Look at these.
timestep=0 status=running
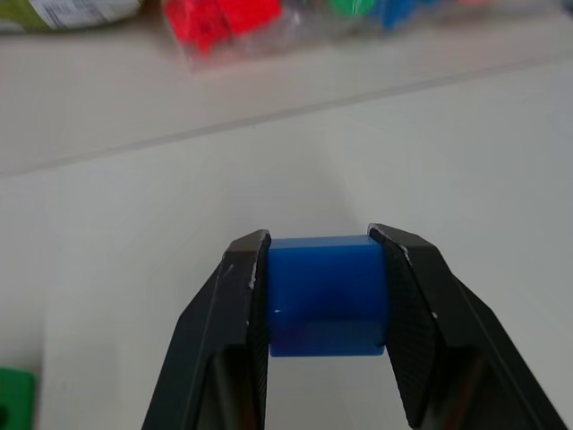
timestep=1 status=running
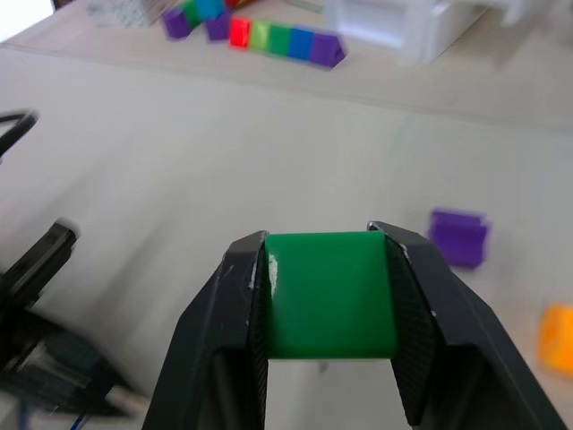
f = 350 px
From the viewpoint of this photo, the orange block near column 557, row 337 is sixteen centimetres away.
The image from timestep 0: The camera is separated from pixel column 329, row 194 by sixteen centimetres.
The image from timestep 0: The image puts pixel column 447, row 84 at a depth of twenty-one centimetres.
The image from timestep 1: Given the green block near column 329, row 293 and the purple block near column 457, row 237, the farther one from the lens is the purple block.
